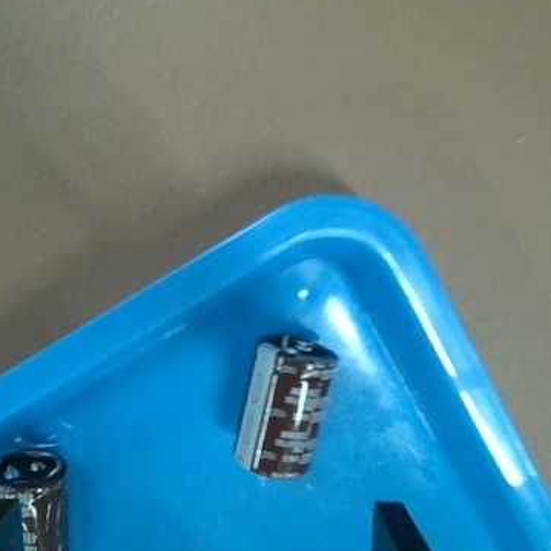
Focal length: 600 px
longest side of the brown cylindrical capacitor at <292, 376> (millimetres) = 51
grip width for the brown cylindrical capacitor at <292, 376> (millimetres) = 27
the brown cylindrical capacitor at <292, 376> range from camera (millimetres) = 201
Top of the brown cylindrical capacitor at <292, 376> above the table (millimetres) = 32
